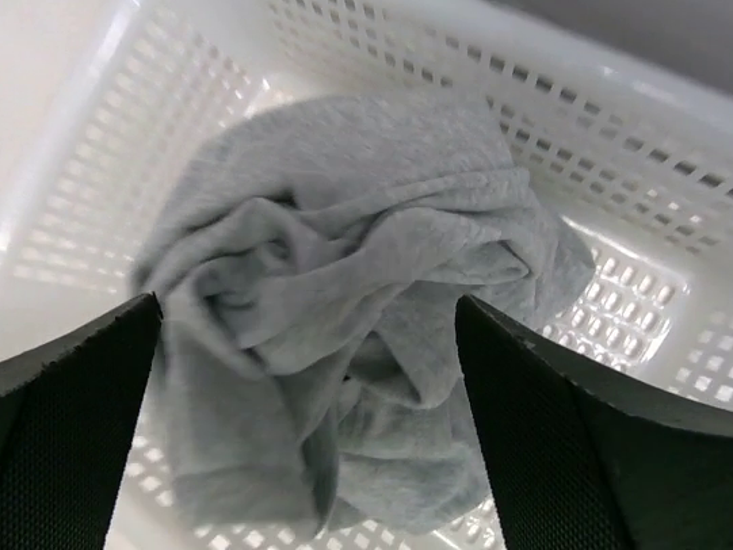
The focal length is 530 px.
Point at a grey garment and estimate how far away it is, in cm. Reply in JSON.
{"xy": [344, 306], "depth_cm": 16.4}
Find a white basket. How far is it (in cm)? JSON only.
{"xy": [453, 49], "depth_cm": 23.7}
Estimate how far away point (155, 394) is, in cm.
18.3
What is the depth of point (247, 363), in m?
0.167
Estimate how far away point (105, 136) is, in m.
0.286
